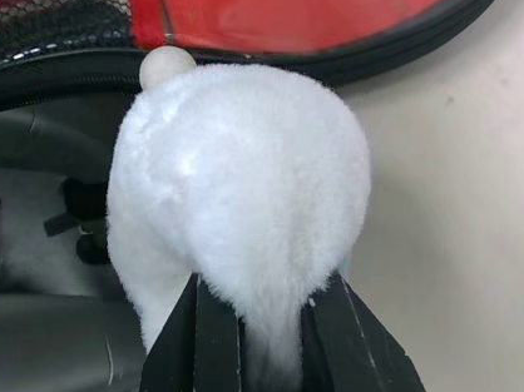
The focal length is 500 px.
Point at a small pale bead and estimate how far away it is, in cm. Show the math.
Location: (167, 65)
Edges: (139, 76), (185, 53)
Span in the image = √((185 - 139)² + (76 - 53)²) = 51 px
Physical span ≈ 1.1 cm
Depth = focal length × physical span / span in the image = 500 × 1.1 / 51 = 10.8 cm
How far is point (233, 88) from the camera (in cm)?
8.4
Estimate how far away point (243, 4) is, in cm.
19.1
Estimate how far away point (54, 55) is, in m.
0.187
